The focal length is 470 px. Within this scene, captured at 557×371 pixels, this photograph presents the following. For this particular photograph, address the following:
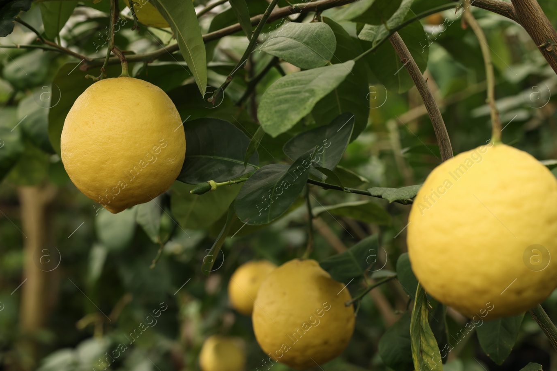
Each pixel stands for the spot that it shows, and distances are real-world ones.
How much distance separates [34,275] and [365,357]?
1357 mm

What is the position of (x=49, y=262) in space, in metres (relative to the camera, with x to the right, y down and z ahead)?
(-1.00, 0.34, 2.07)

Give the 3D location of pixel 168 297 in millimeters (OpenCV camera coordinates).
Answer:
(-267, 273, 1145)

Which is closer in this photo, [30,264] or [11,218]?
[30,264]

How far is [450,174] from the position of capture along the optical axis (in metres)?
0.27

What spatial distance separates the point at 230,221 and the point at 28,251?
1.93 metres

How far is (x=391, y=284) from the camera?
3.28ft

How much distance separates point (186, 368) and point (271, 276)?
4.03 feet

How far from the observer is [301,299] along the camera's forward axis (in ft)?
1.60

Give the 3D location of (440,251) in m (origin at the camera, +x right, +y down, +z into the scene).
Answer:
(0.09, 0.04, 0.27)

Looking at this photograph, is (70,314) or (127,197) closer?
(127,197)

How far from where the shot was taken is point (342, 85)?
1.73 feet

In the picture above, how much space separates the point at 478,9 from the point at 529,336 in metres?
1.13

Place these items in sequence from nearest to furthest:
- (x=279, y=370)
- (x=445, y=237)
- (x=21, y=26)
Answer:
1. (x=445, y=237)
2. (x=21, y=26)
3. (x=279, y=370)

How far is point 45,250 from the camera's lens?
6.16 ft

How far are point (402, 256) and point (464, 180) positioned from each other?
0.82ft

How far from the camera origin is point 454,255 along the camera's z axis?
0.26 metres

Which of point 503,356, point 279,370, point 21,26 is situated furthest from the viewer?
point 279,370

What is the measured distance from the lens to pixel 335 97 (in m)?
0.54

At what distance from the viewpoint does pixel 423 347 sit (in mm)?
379

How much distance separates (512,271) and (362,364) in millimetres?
1567

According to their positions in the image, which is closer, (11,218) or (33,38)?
(33,38)

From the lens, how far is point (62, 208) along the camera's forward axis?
271 centimetres
